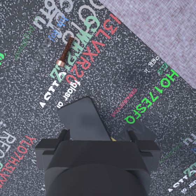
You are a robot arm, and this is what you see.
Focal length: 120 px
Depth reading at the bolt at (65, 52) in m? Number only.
0.201
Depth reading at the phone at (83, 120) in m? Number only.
0.239
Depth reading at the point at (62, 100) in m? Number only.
0.236
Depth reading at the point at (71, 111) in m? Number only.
0.233
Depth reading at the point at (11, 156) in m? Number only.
0.275
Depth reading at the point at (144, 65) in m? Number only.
0.216
